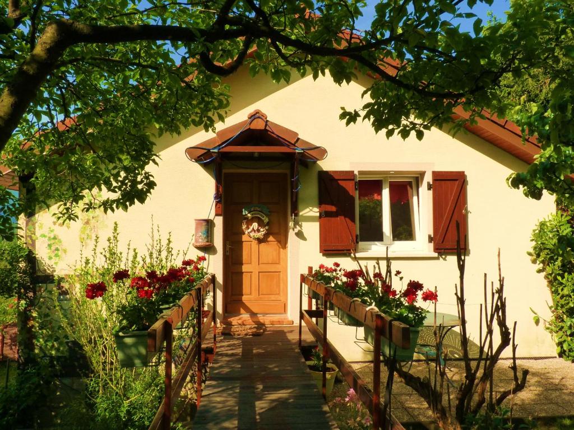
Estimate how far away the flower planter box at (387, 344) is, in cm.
300.6
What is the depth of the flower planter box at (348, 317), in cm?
403.7
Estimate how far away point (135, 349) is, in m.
3.010
